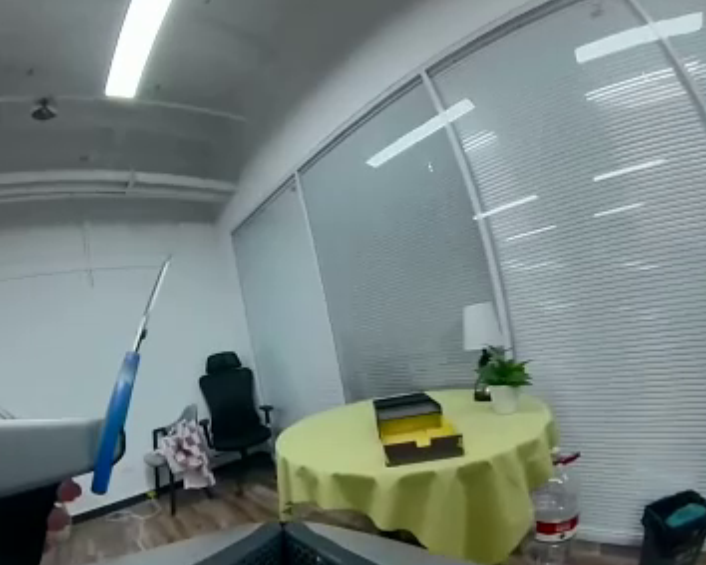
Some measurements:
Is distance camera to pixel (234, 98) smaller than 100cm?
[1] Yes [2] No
2
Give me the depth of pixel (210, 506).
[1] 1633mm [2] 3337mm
1
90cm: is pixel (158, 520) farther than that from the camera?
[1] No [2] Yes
2
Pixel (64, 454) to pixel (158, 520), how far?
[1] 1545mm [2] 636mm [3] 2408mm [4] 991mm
3
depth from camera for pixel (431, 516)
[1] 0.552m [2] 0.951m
1
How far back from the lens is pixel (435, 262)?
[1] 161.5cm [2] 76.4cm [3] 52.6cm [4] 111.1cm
1
